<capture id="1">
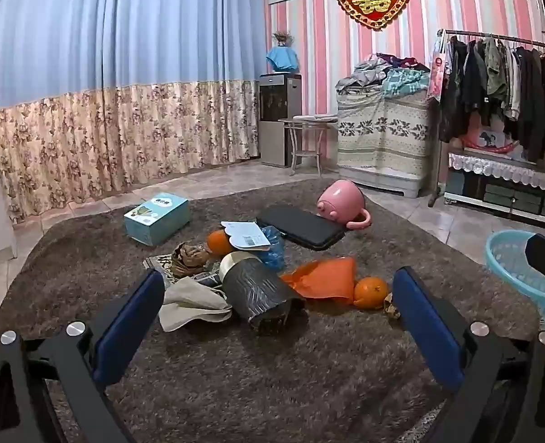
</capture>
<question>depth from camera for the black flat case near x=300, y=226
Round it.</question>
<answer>49 cm.</answer>
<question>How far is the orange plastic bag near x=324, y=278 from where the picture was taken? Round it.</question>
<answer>34 cm.</answer>
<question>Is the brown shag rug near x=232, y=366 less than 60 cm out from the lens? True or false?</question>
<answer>True.</answer>
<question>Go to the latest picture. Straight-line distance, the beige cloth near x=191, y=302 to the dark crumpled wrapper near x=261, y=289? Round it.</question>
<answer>9 cm.</answer>
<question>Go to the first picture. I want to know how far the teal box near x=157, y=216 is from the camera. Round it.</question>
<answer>46 cm.</answer>
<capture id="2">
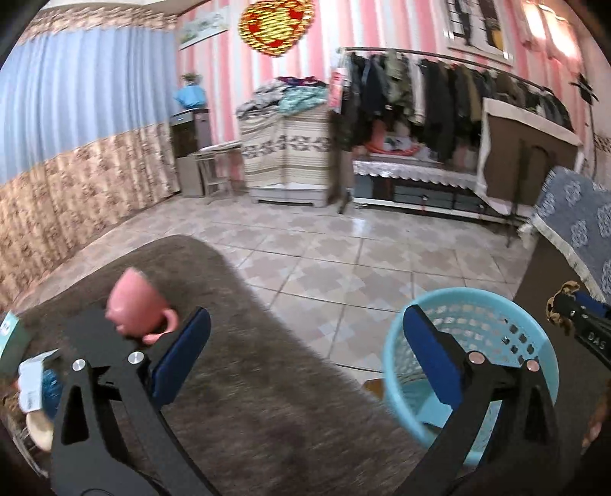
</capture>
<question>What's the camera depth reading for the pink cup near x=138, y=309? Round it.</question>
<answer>21 cm.</answer>
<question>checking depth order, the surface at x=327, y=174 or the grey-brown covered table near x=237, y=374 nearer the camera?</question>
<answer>The grey-brown covered table near x=237, y=374.</answer>
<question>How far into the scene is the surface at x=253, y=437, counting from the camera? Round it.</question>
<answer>14 cm.</answer>
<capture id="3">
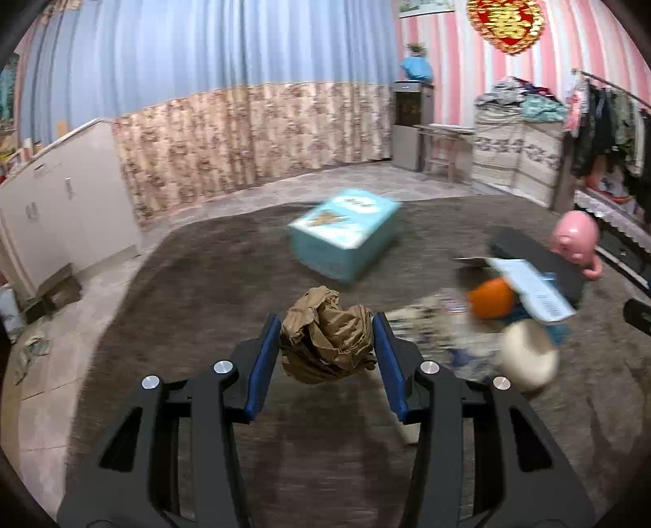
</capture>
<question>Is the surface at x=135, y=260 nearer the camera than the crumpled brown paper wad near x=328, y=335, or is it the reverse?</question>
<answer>The crumpled brown paper wad near x=328, y=335.</answer>
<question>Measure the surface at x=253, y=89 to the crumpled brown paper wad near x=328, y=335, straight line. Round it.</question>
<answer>230 cm.</answer>
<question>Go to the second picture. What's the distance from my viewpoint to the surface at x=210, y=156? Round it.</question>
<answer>228 cm.</answer>
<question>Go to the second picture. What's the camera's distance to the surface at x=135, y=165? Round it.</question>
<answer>200 cm.</answer>
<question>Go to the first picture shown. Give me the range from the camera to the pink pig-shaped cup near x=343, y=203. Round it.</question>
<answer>49 cm.</answer>
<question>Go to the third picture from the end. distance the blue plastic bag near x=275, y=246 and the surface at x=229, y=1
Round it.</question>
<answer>317 cm.</answer>
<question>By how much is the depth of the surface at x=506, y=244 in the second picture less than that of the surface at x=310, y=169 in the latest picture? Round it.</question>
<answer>118 cm.</answer>
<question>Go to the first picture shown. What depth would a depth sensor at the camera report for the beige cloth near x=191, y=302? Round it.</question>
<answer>30 cm.</answer>
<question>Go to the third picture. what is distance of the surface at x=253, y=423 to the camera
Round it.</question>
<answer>13 cm.</answer>
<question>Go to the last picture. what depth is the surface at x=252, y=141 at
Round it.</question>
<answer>200 cm.</answer>
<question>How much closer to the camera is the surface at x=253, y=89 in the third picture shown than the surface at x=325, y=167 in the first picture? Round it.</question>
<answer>108 cm.</answer>
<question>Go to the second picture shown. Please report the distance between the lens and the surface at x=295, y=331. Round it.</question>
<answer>86 cm.</answer>
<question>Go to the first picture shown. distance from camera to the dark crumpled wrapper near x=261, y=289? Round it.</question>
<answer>28 cm.</answer>
